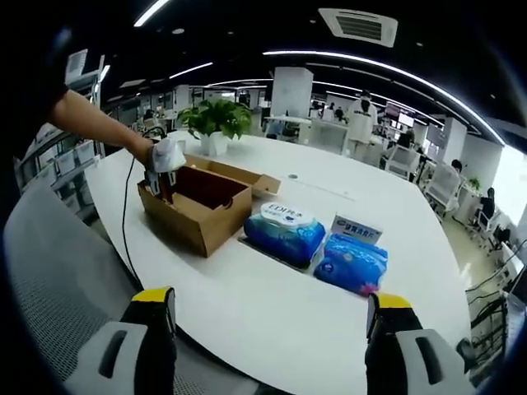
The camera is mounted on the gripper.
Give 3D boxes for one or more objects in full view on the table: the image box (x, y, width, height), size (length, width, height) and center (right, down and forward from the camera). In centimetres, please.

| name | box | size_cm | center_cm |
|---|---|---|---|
| blue wet wipes pack | [314, 234, 74, 62] | [12.3, 7.6, 6.0] | [16.0, 12.2, 26.9] |
| blue wet wipes pack | [244, 203, 81, 65] | [14.7, 7.3, 7.1] | [3.8, 7.1, 33.3] |

